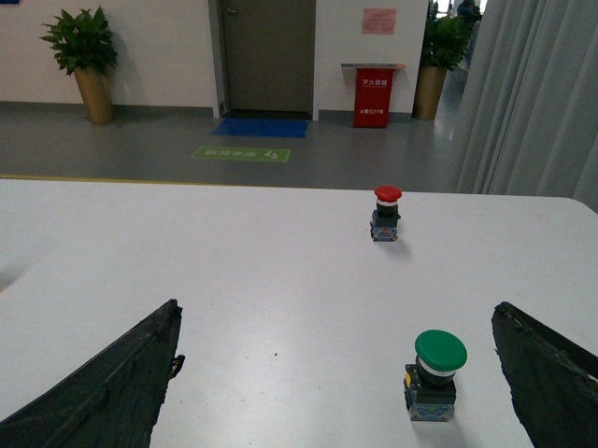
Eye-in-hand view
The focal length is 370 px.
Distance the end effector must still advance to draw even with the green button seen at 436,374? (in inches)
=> Roughly 4.0 inches ahead of the tips.
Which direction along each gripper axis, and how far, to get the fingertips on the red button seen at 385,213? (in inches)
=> Measured from the fingertips in the gripper frame, the red button seen at 385,213 lies 4.3 inches to the right, 6.7 inches down and 15.0 inches forward.
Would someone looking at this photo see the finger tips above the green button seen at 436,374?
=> Yes.
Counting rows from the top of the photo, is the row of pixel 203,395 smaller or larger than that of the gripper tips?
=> The row number is larger for pixel 203,395.
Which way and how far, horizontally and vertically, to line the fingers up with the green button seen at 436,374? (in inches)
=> 3.6 inches to the right and 6.1 inches down.
